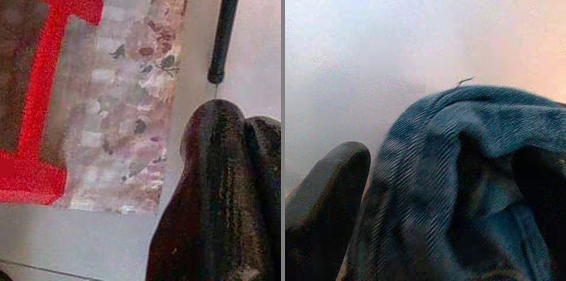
Say how far the point at (38,272) is from the speckled mat at (129,80). (in mm) Roughly is fine.
Answer:
300
Is the speckled mat at (129,80) at less than 1600 millimetres from the camera? (yes/no)
Answer:
Yes.
So is the point at (132,193) further from the camera than 1400 millimetres, would you say? (yes/no)
Answer:
No.
Determine the distance from the point at (146,114) to the point at (132,193). (in mm) Roughly is fine.
Answer:
113
